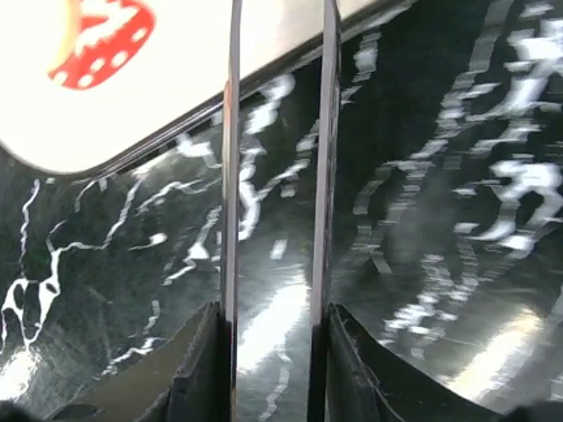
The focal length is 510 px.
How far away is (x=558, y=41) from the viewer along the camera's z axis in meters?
0.212

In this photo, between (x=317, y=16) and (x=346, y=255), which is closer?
(x=317, y=16)

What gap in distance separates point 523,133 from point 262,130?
0.369ft

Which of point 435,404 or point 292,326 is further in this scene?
point 292,326

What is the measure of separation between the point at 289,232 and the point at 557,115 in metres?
0.125

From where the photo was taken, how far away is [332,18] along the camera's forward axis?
0.213m

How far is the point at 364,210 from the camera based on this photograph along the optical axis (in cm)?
23.4

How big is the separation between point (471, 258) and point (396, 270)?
0.034 metres

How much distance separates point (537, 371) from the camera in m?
0.238

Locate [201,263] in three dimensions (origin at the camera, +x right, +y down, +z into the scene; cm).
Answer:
(-3.9, 2.6, 24.8)

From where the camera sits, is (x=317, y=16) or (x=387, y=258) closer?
(x=317, y=16)

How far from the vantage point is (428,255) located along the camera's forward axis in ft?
0.768

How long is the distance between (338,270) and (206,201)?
0.070 meters

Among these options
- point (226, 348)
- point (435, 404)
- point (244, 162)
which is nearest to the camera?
point (435, 404)

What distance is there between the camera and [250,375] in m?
0.256

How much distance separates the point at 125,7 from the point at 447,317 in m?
0.201

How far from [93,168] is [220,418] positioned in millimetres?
146

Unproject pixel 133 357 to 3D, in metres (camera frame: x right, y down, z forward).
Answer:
(-0.078, 0.077, 0.262)

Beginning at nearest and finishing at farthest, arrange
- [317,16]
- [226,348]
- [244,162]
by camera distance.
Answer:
[226,348] < [317,16] < [244,162]

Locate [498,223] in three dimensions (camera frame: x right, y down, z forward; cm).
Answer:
(9.7, 0.6, 22.7)

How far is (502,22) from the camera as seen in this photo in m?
0.213

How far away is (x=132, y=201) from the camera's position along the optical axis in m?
0.246

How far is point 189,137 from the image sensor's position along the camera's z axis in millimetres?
237
